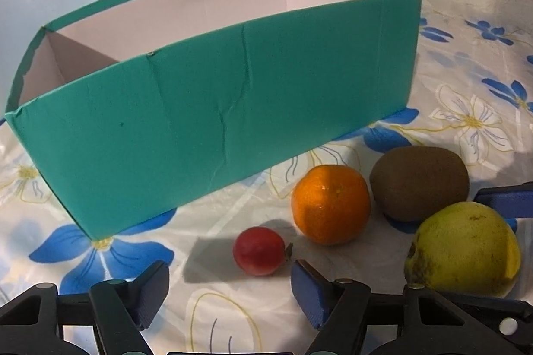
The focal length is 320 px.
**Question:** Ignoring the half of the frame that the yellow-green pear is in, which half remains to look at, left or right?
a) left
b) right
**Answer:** a)

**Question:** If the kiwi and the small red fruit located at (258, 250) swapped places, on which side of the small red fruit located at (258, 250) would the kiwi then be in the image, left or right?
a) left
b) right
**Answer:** a)

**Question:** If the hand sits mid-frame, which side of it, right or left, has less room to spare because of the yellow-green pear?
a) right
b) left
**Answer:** a)

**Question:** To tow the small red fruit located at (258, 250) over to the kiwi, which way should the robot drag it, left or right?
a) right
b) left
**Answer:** a)

